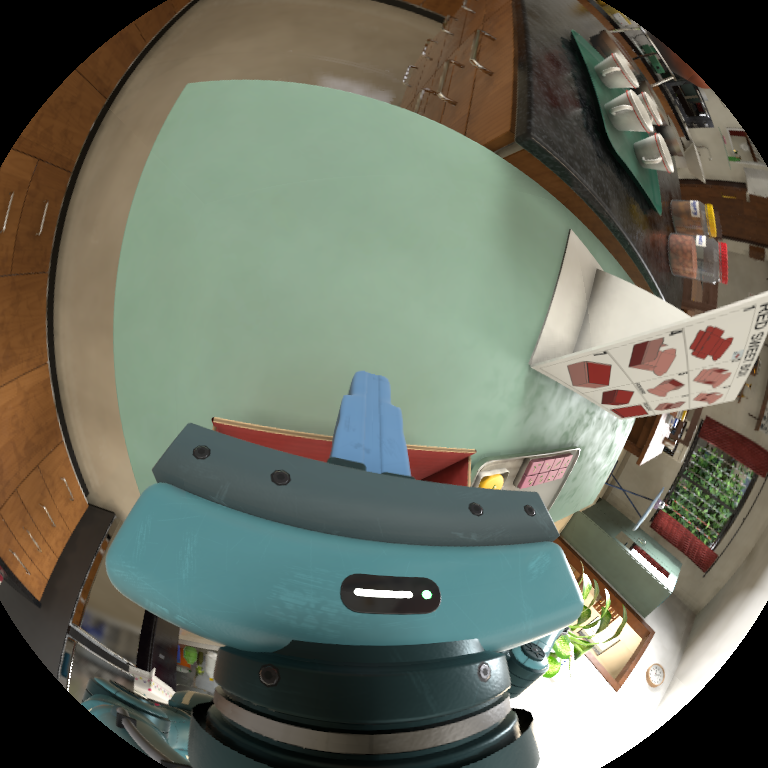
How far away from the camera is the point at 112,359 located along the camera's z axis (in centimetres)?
70.4

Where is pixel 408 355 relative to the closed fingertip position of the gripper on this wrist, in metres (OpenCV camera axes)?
(0.030, -0.027, 0.079)

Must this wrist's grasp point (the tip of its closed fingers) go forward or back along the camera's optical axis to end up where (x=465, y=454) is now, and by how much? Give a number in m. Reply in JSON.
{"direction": "forward", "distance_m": 0.022}

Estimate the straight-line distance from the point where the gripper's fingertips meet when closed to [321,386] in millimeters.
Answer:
77

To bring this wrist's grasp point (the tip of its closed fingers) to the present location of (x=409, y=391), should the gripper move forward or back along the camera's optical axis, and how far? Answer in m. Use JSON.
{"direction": "forward", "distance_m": 0.091}

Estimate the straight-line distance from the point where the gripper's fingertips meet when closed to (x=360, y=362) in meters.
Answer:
0.072

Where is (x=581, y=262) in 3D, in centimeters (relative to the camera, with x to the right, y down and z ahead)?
(26.2, -16.1, 25.8)

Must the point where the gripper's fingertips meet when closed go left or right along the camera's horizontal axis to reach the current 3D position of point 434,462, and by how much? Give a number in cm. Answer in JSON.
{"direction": "right", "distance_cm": 4.5}

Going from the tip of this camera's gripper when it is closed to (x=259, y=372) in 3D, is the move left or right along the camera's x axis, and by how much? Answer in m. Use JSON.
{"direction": "left", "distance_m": 0.091}

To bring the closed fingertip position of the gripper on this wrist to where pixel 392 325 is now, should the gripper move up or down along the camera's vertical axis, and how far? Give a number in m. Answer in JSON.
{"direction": "up", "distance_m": 0.051}

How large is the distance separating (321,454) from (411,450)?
0.055 meters

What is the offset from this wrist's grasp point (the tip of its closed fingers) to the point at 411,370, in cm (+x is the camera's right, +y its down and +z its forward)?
(3.4, -1.5, 8.5)

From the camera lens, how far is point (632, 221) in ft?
0.693

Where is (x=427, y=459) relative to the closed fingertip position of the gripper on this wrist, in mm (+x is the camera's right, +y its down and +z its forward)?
(39, 49, 23)

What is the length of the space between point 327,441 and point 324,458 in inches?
1.18

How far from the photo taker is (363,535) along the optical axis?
4.9 cm

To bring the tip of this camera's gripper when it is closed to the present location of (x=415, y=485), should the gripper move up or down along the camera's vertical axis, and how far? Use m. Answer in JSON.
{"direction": "down", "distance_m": 0.024}

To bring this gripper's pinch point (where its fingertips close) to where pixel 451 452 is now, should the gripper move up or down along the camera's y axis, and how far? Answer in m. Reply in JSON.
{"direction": "down", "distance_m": 0.042}

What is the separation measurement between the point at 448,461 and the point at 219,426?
0.152 meters

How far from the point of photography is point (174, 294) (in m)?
0.154
